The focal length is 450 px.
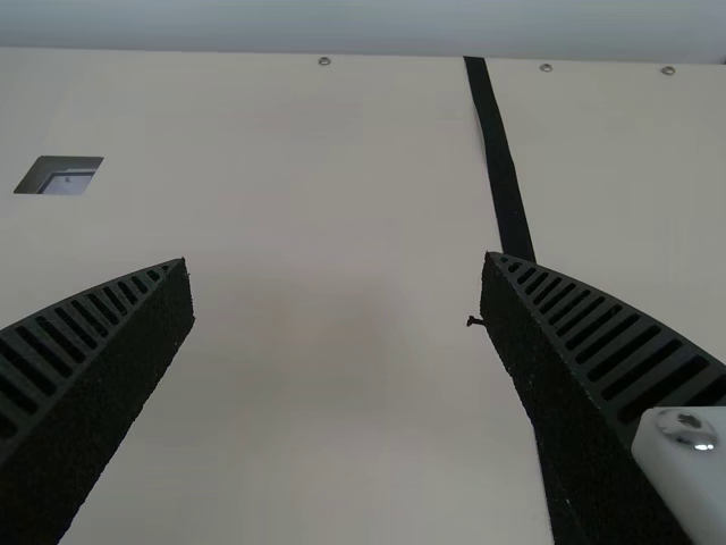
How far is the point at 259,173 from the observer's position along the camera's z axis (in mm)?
403

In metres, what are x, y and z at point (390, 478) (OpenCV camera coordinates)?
(0.015, 0.116, 0.250)

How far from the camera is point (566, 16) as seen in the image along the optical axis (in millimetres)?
524

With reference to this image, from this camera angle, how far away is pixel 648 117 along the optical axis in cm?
45.3

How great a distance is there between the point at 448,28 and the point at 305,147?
10.48 inches

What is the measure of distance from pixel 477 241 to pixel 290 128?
21.9 cm

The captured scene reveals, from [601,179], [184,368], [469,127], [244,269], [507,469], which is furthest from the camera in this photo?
[469,127]

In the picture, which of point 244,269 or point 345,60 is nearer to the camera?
point 244,269

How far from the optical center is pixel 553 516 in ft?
0.778

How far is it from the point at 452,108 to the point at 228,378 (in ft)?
1.132

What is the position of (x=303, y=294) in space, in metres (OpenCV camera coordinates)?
(-0.044, 0.016, 0.324)

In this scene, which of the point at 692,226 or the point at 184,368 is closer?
the point at 184,368

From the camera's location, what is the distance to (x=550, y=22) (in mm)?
529

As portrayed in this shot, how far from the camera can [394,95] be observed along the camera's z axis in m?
0.475

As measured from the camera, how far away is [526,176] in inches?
15.65

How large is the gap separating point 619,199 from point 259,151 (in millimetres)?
326

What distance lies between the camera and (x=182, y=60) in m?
0.523

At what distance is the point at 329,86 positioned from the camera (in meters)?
0.486

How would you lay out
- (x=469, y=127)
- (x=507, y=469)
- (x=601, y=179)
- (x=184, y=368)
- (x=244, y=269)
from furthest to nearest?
1. (x=469, y=127)
2. (x=601, y=179)
3. (x=244, y=269)
4. (x=184, y=368)
5. (x=507, y=469)

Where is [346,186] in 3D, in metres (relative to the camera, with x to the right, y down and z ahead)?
(-0.015, -0.075, 0.391)

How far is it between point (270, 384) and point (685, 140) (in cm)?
45.1

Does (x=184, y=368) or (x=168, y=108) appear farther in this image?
(x=168, y=108)
